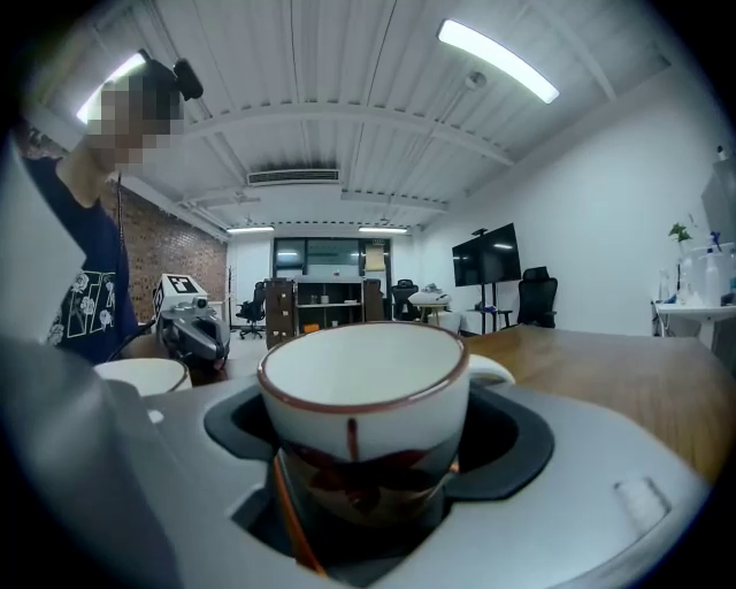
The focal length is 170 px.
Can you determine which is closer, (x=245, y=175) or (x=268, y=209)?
(x=245, y=175)

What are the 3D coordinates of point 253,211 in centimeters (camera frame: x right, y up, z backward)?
(-271.9, 183.0, -335.2)

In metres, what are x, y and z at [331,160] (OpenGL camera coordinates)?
(-0.610, 2.002, -2.275)

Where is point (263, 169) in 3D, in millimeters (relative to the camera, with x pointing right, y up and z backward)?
(-1749, 1966, -2220)

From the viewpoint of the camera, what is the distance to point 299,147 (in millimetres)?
1920

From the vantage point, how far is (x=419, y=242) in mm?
4770

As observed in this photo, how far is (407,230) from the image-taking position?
463.9 cm

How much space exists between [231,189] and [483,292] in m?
4.403

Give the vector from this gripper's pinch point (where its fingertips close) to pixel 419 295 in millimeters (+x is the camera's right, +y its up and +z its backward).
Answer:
(756, -23, -2549)

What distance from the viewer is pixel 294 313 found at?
1643 mm

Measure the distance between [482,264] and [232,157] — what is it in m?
3.959

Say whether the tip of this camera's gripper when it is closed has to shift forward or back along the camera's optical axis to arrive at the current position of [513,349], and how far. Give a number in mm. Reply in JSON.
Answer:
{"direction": "forward", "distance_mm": 211}

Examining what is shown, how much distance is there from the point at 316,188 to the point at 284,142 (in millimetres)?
838

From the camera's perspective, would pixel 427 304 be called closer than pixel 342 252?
Yes

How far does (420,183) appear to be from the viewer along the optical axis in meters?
2.909

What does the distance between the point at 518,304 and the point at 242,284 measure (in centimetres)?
581.3

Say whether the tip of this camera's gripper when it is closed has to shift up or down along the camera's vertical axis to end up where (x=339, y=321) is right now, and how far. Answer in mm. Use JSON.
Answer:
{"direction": "down", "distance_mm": 367}

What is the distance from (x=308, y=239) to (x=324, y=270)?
3.280ft

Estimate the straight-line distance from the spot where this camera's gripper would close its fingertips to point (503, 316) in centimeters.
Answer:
271.8

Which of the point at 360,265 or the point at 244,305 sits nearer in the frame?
the point at 244,305

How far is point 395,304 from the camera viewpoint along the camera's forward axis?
333.1 centimetres

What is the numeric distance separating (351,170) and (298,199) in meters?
1.138

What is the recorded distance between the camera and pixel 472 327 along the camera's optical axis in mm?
2930

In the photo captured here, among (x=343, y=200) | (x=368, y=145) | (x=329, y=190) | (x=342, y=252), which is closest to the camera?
(x=368, y=145)

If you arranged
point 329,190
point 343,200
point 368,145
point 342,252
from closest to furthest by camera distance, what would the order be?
point 368,145
point 329,190
point 343,200
point 342,252

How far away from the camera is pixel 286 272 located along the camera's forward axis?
14.769 ft

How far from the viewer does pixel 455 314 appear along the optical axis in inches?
125.56
